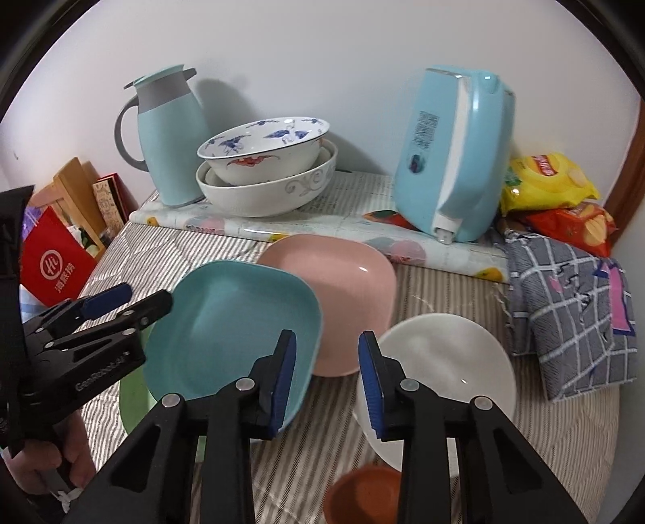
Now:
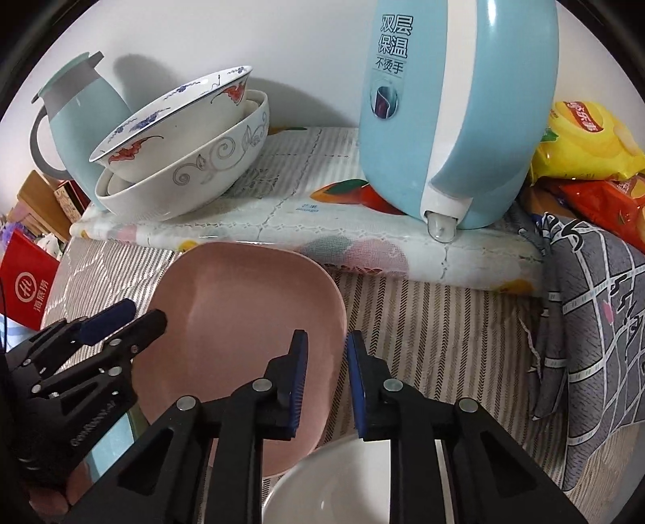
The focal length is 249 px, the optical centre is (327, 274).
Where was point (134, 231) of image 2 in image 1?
[222, 223]
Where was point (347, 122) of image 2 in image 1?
[380, 170]
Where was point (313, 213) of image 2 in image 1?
[367, 225]
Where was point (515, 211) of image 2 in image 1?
[493, 234]
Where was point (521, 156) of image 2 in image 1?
[480, 192]
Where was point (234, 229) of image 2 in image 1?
[318, 228]
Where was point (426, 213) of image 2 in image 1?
[435, 228]
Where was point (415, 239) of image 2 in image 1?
[429, 242]
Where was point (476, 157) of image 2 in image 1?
[460, 193]
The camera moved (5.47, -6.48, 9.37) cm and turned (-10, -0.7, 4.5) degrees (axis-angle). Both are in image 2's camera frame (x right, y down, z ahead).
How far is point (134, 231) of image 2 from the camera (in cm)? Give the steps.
In image 1: (222, 223)
Lens distortion: too large to triangulate
Estimated depth ≈ 19.3 cm
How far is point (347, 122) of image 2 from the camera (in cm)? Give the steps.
In image 1: (380, 170)
Lens distortion: too large to triangulate
Estimated depth ≈ 26.0 cm
